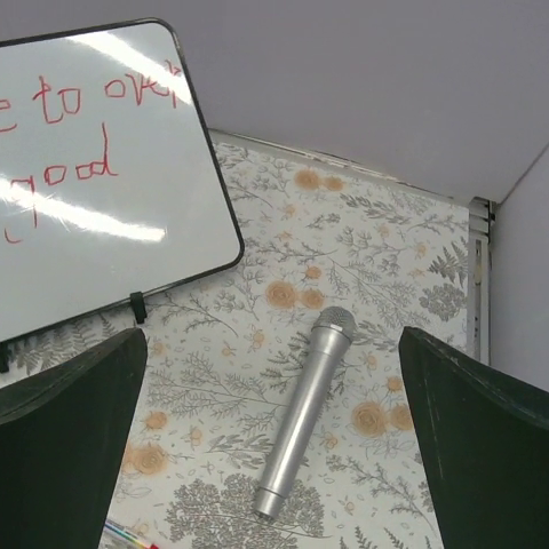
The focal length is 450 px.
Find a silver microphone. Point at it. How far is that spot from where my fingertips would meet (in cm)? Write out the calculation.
Where the fingertips would meet: pixel (273, 337), depth ≈ 14.9 cm
Silver microphone: pixel (331, 337), depth ≈ 50.3 cm
Forward = object depth − fingertip depth = 50.3 − 14.9 = 35.4 cm
Right of the fingertips ≈ 6.2 cm
Down from the fingertips ≈ 4.6 cm
Distance = √(forward² + right² + down²) = √(35.4² + 6.2² + 4.6²) = 36.2 cm
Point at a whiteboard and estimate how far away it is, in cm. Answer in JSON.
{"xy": [69, 189], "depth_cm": 48.3}
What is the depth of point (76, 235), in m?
0.487
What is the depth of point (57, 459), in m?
0.087
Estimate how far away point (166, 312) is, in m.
0.538
